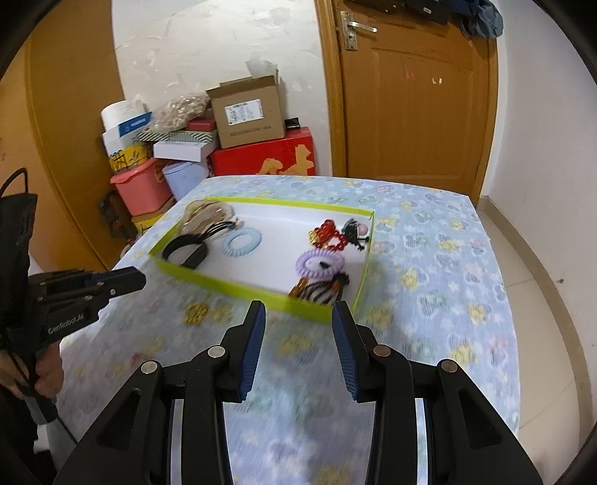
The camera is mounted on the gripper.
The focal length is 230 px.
[request] The purple coil seen at (332,256): how wide? Answer in metres.
[reply] 0.057
[request] how far away is the purple coil seen at (332,256) from the camera in this shot
Answer in metres.
[reply] 0.260
